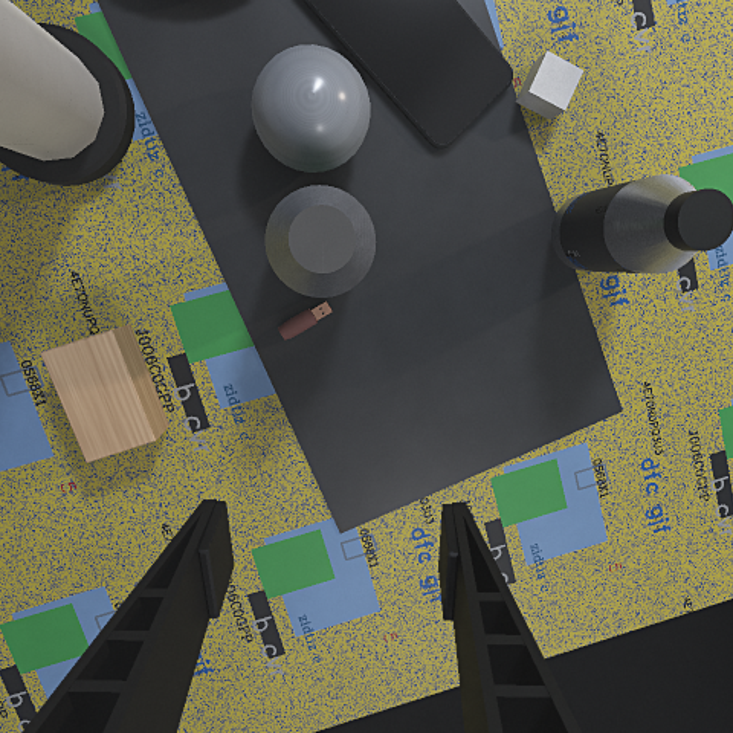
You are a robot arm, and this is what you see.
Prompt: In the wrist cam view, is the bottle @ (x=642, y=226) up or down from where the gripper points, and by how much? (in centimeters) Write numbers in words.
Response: one centimetre up

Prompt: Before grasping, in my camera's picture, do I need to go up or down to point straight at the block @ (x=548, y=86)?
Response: up

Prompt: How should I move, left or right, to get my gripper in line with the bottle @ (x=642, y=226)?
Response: right

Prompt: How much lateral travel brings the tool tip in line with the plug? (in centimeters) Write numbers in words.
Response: four centimetres left

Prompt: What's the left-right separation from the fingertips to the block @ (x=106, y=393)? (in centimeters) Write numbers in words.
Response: sixteen centimetres left

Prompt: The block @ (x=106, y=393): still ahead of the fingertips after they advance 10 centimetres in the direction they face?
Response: yes

